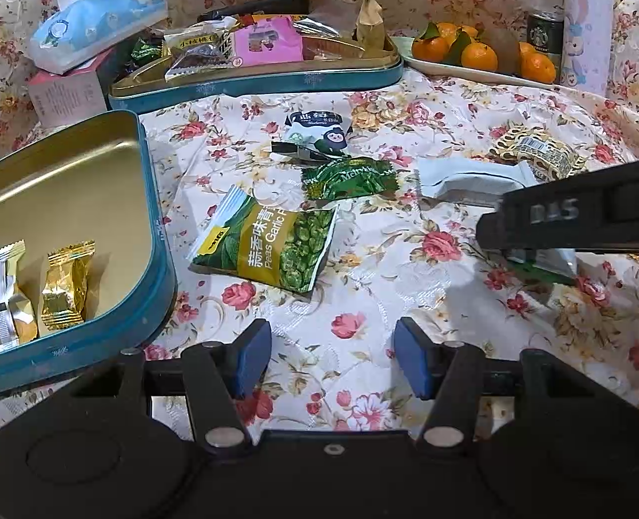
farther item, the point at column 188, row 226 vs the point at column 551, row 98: the point at column 551, row 98
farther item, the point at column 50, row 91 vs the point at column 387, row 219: the point at column 50, row 91
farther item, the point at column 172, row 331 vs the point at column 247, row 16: the point at column 247, row 16
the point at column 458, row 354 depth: 91 millimeters
